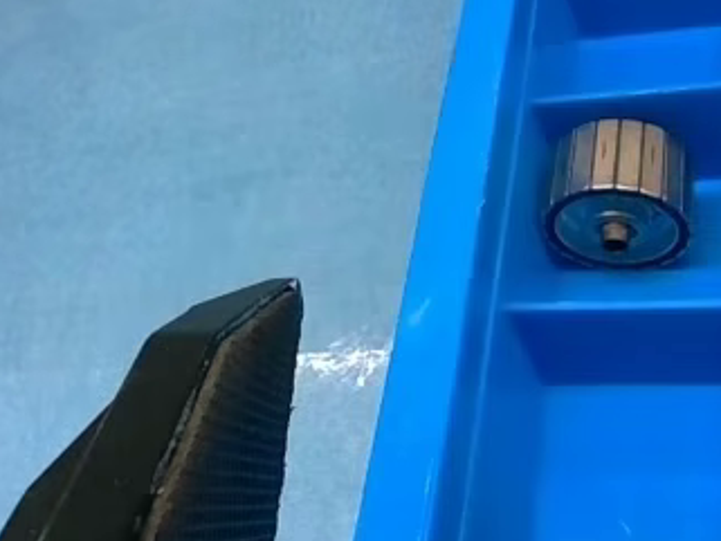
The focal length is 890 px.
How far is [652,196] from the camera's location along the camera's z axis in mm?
189

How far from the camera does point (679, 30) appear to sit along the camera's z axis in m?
0.24

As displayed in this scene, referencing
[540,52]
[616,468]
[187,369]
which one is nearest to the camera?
[187,369]

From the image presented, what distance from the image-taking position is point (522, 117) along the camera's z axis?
200mm

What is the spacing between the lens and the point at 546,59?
0.730 feet

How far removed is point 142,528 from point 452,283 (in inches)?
4.24

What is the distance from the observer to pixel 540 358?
19.2cm

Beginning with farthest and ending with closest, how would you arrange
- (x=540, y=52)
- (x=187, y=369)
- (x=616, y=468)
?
(x=540, y=52) → (x=616, y=468) → (x=187, y=369)

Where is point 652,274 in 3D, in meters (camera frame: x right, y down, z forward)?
(0.070, 0.001, 0.208)

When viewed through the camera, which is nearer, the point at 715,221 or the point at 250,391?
the point at 250,391

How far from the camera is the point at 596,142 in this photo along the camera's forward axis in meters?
0.20

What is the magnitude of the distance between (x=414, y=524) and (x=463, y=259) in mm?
50

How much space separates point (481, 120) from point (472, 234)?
29 millimetres

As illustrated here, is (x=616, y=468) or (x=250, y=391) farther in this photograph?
(x=616, y=468)

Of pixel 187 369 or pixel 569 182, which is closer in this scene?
pixel 187 369

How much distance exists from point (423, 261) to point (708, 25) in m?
0.13

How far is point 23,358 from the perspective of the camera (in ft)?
0.93

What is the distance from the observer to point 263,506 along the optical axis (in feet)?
0.30

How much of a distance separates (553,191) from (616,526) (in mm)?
73

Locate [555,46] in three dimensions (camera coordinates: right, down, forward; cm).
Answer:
(5.3, -6.1, 23.2)

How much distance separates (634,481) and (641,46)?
127 millimetres

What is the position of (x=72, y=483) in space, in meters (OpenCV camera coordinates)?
(-0.021, 0.016, 0.071)

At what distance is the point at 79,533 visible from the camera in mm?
67
